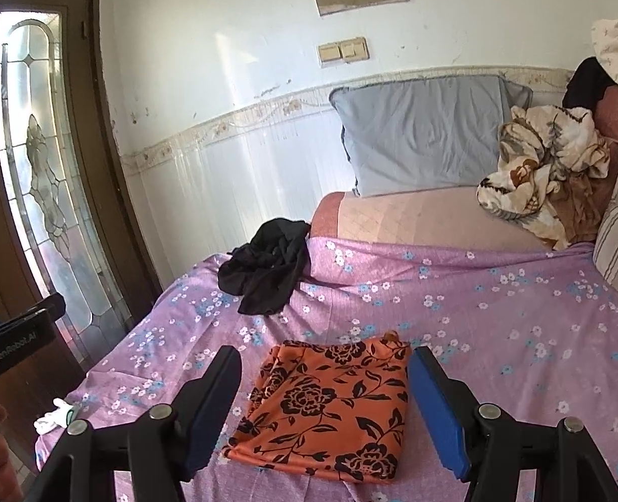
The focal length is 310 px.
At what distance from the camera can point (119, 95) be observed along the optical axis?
114.6cm

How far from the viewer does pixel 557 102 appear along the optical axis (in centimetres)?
75.0

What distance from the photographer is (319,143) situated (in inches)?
41.39

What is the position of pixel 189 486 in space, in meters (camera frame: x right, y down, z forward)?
(-0.179, 0.338, 0.326)

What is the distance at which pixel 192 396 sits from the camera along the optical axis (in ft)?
0.27

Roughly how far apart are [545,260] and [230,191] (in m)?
1.14

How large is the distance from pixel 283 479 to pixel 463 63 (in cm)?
121.0

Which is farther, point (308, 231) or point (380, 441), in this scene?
point (308, 231)

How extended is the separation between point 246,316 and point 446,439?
75.4 centimetres

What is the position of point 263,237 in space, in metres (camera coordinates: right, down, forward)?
(-0.150, -0.046, 1.011)

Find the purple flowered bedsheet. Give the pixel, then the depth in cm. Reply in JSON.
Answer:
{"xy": [492, 315], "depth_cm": 56.3}

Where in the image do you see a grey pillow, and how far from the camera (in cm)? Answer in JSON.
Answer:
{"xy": [422, 134], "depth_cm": 84.4}

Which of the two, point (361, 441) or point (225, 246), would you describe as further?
point (225, 246)

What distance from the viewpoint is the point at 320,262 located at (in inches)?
35.23

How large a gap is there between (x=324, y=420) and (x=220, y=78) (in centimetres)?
119.5

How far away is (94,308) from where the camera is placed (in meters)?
1.04

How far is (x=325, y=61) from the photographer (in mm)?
940

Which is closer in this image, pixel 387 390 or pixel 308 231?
pixel 387 390

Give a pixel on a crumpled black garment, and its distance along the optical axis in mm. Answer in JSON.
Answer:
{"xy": [268, 267], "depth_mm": 928}

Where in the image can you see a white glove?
[55, 418]

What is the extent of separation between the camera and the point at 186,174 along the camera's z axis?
124.0 centimetres
